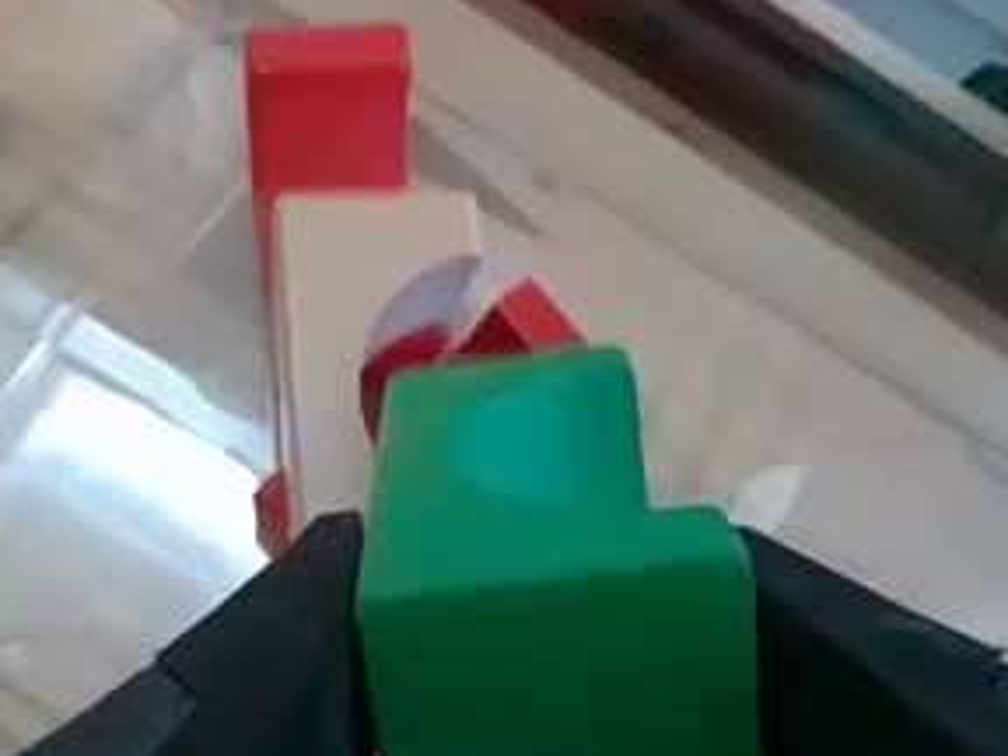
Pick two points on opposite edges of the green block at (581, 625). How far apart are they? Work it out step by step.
Physical span ≈ 3.2 cm
Endpoints: (362, 636), (754, 618)
Span in the image = √((754 − 362)² + (636 − 618)²) = 392 px
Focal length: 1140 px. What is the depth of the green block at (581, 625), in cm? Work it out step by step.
Distance = focal length × physical span ÷ span in the image = 1140 × 3.2 ÷ 392 = 9.3 cm
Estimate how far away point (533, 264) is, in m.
0.234
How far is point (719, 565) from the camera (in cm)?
9.0
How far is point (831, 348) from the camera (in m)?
0.237
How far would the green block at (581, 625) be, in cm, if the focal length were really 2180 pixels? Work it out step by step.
Distance = focal length × physical span ÷ span in the image = 2180 × 3.2 ÷ 392 = 17.8 cm
